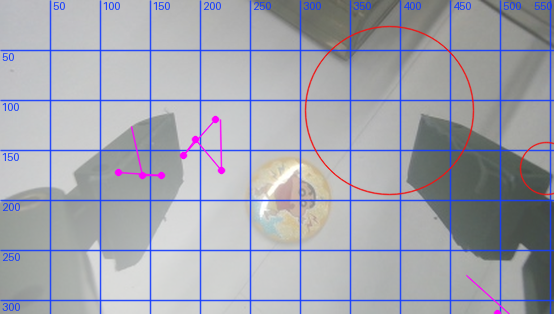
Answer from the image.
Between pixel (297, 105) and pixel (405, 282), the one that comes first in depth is pixel (405, 282).
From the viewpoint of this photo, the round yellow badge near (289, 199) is 144 millimetres away.
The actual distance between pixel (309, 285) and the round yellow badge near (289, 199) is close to 43 millimetres.
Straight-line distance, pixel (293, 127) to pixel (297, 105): 14 millimetres.
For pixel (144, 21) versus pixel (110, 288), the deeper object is pixel (144, 21).
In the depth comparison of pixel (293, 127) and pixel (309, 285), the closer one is pixel (309, 285).
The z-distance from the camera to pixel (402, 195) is 152 millimetres.
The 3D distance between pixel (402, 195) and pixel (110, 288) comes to 154 millimetres.
